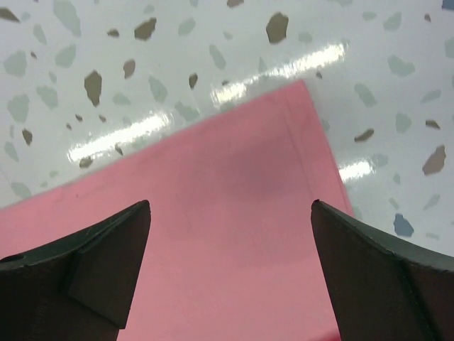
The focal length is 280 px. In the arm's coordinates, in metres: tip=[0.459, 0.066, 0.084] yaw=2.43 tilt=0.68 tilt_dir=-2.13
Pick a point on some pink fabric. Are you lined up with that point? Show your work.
Pink fabric: pixel (230, 273)
Spot straight below the gripper: (241, 179)
Gap right in the image ≈ -0.010 m
Gap up in the image ≈ -0.084 m
Image right, in the arm's axes = (cos(yaw), sin(yaw)) = (cos(2.43), sin(2.43)) = (-0.757, 0.653)
Image up, in the arm's axes = (-sin(yaw), cos(yaw)) = (-0.653, -0.757)
Move = gap right * image right + gap up * image up = -0.010 * (-0.757, 0.653) + (-0.084) * (-0.653, -0.757) = (0.062, 0.057) m
Goal = tip + move = (0.459, 0.066) + (0.062, 0.057) = (0.521, 0.123) m
Length of the move = sqrt(0.062^2 + 0.057^2) = 0.084 m
Lined up (within 0.02 m)? 0.084 >= 0.02, so no
